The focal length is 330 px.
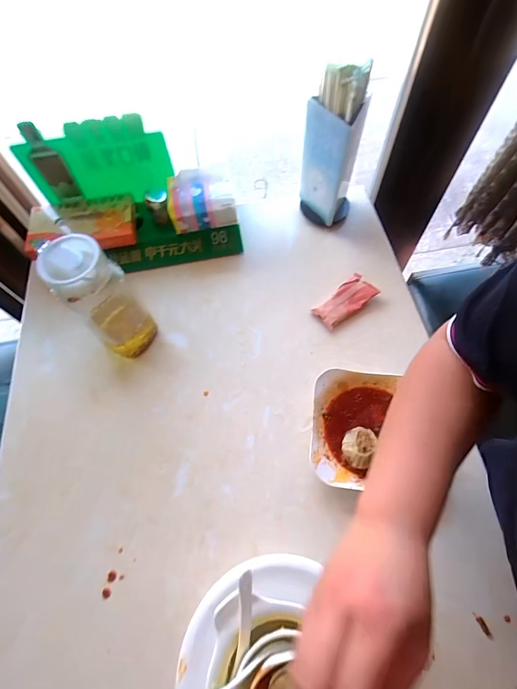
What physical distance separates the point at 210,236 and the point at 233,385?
0.965ft

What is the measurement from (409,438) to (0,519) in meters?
0.541

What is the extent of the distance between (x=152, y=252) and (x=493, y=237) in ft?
2.403

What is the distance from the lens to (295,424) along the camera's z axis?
504 millimetres

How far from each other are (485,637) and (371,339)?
40.0 centimetres

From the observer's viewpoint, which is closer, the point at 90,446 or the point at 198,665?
the point at 198,665

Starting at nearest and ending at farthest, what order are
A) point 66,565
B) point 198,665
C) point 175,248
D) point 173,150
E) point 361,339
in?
point 198,665
point 66,565
point 361,339
point 175,248
point 173,150

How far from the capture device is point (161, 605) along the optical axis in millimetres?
416

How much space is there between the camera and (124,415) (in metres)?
0.506

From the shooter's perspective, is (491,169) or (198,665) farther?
(491,169)

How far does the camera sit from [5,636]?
0.407 m

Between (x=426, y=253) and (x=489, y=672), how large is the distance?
156.8cm

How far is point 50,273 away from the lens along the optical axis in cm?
38.6

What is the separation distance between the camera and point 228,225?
0.624 metres

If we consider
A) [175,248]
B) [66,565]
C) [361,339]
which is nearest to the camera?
[66,565]

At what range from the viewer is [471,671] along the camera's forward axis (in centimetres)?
38.1

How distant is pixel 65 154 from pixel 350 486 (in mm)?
674

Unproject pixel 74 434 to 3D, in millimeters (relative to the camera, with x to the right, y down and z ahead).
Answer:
(-275, 135, 495)

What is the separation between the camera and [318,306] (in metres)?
0.579

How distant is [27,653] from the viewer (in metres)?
0.401

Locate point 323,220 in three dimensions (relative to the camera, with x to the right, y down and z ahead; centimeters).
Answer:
(12.7, -24.2, 65.2)

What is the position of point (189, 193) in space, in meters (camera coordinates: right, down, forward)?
(-0.118, -0.259, 0.571)

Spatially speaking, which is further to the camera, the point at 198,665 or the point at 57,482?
the point at 57,482
